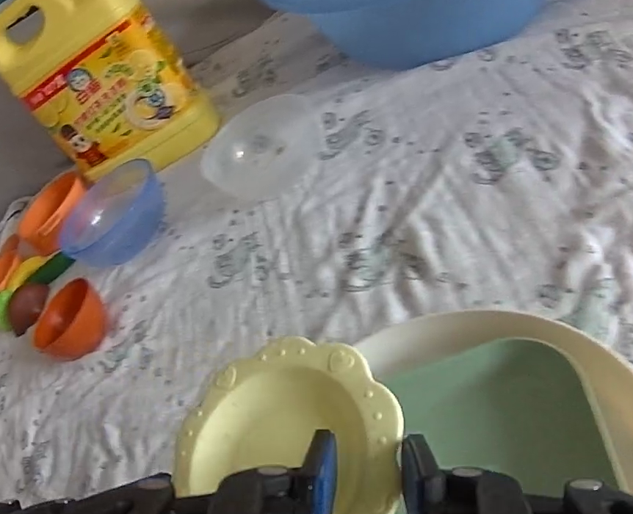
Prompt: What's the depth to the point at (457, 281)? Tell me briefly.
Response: The point at (457, 281) sits about 26.9 centimetres away.

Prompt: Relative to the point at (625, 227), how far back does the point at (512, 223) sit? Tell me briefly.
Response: by 3.7 centimetres

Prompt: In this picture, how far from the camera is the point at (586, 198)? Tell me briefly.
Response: I'd estimate 26.2 centimetres.

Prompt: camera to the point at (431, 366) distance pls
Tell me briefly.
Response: Depth: 22.5 centimetres.

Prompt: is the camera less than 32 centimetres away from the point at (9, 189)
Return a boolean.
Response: False

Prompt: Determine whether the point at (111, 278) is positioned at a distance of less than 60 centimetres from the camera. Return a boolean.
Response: True

